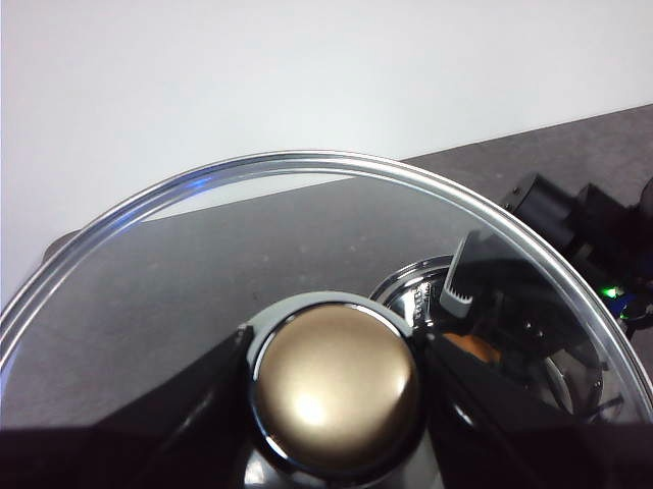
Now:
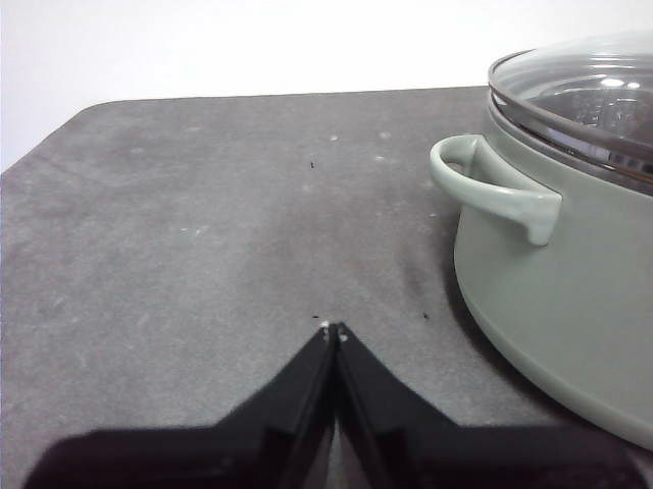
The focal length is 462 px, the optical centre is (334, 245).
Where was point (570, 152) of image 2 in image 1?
hidden
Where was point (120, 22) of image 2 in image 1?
[68, 179]
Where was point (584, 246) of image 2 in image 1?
hidden
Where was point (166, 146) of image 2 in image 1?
[137, 293]
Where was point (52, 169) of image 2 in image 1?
[55, 339]
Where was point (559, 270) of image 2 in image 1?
hidden
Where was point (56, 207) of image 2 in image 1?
[75, 383]
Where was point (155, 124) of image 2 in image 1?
[120, 265]
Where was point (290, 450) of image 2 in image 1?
on the gripper
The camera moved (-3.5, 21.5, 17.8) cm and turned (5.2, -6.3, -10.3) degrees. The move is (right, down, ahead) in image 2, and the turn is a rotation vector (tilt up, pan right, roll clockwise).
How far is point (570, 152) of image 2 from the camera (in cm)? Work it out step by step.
Same point in image 1: hidden, so can't triangulate
Depth ≈ 19.7 cm
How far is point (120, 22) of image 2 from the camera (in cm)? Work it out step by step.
Same point in image 1: (68, 179)
Lens distortion: small
Without the rotation = (68, 179) rotated by (-5.2, 6.3, 10.3) degrees = (146, 185)
Parallax in y = 185 - 22 = 163 px
Pixels from centre = 185 - 245 = -60 px
Depth = (focal length * move down - pixels from centre * move ahead) / parallax = (462 * 21.5 - (-60) * 17.8) / 163 = (9933 - (-1068)) / 163 = 11001 / 163 = 67.5 cm
